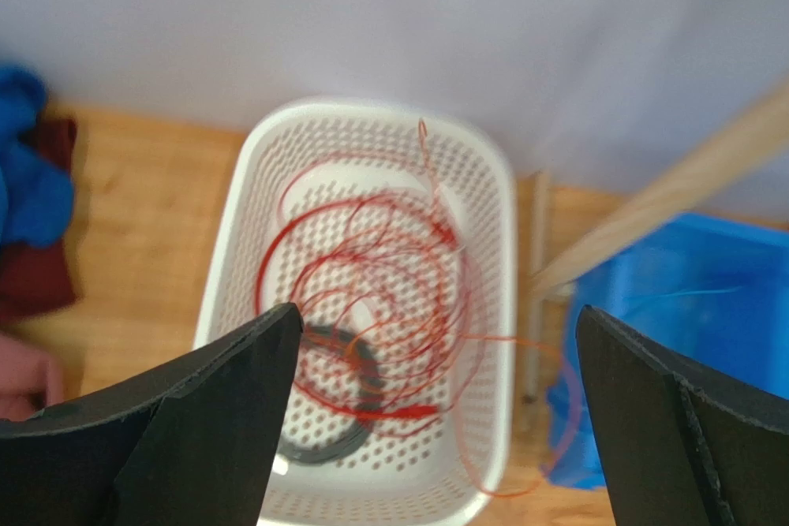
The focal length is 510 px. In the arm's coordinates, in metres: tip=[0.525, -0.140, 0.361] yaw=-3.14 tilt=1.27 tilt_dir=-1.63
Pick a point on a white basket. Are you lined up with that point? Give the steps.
White basket: pixel (397, 488)
Where the gripper would land, going straight down: (373, 416)
Gap right in the image ≈ 0.024 m
Gap up in the image ≈ -0.058 m
Image right, in the arm's axes = (cos(yaw), sin(yaw)) = (cos(-3.14), sin(-3.14)) = (-1.000, -0.002)
Image up, in the arm's axes = (-sin(yaw), cos(yaw)) = (0.002, -1.000)
Move = gap right * image right + gap up * image up = 0.024 * (-1.000, -0.002) + (-0.058) * (0.002, -1.000) = (-0.024, 0.058) m
Goal = tip + move = (0.525, -0.140) + (-0.024, 0.058) = (0.501, -0.082) m
Length of the move = sqrt((-0.024)^2 + 0.058^2) = 0.063 m
Lined up (within 0.02 m)? 0.063 >= 0.02, so no
